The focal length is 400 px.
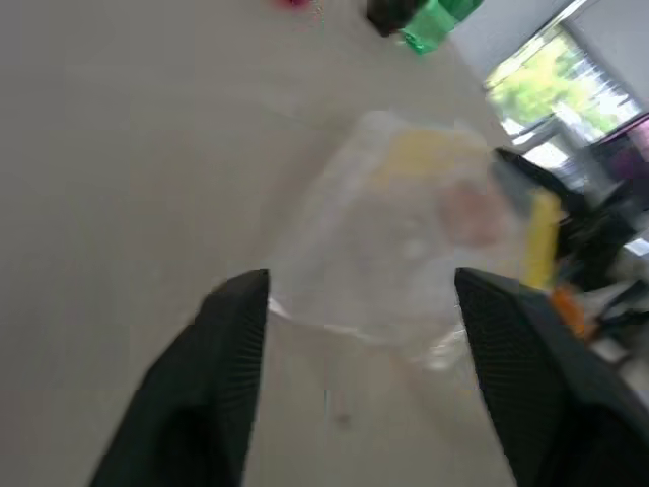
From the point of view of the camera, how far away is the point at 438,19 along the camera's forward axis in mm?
540

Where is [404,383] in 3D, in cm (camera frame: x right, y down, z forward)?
(4.6, 8.2, 23.8)

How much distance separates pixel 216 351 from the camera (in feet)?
0.21

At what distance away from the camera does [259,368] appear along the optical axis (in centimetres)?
8.6

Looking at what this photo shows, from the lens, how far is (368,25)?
51.9 cm

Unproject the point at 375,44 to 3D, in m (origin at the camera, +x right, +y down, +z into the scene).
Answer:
(0.062, -0.253, 0.503)

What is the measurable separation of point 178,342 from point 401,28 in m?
0.56

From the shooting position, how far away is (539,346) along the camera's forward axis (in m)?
0.06

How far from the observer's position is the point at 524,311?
0.07 meters

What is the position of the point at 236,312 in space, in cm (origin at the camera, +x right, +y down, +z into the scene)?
(-1.6, 1.2, 7.3)

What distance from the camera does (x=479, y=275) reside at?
0.301 ft

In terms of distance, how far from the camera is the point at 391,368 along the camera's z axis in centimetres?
23.9

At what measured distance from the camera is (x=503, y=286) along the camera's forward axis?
0.08m
